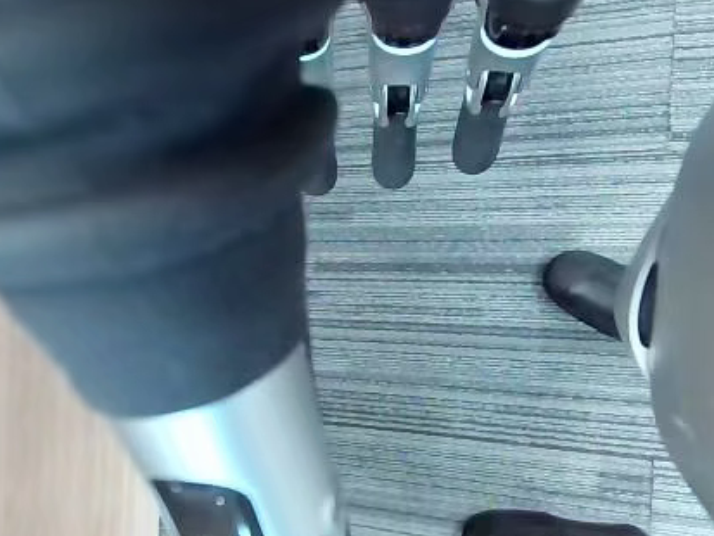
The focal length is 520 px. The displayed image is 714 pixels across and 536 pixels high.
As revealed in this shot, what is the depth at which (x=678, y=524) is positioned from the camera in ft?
1.718

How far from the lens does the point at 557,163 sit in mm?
578

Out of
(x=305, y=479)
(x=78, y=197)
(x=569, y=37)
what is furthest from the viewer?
(x=569, y=37)

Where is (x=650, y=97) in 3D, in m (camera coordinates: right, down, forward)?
(0.297, -0.171, 0.560)

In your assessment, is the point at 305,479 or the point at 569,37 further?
the point at 569,37

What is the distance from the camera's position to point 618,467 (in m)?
0.542

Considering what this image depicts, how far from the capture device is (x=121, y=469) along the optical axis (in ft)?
2.043

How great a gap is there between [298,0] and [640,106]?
60.4 cm

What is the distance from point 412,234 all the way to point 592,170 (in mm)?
197

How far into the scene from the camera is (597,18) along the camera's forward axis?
579 mm

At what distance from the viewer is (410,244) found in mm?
612

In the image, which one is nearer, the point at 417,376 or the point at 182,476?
the point at 182,476

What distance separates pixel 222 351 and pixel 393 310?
55.9 centimetres

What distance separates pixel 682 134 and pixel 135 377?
62.0cm

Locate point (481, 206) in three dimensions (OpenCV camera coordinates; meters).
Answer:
(0.137, -0.067, 0.595)

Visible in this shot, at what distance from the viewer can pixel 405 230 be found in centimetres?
61.5

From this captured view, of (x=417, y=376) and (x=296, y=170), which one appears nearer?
(x=296, y=170)

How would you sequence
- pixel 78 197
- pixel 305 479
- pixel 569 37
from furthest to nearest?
pixel 569 37, pixel 305 479, pixel 78 197

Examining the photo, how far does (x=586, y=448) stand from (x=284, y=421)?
1.872 feet

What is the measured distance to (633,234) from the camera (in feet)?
1.820

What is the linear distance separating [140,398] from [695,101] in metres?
0.634

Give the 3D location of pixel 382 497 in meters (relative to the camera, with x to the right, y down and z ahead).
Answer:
(0.030, 0.268, 0.600)

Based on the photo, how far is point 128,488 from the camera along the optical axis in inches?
24.59
